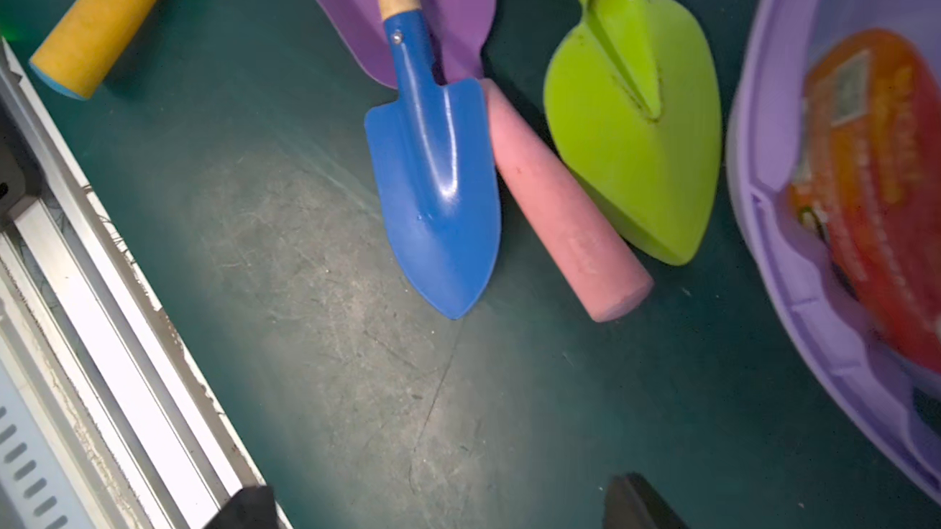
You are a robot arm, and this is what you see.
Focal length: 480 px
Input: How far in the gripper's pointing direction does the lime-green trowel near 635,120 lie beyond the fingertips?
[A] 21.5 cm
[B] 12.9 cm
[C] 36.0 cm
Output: B
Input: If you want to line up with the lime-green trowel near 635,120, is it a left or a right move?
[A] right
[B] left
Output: A
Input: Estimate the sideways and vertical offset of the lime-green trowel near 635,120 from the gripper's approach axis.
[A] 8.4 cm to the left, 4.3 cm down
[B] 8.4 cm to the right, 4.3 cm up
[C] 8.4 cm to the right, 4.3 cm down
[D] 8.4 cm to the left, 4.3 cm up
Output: B
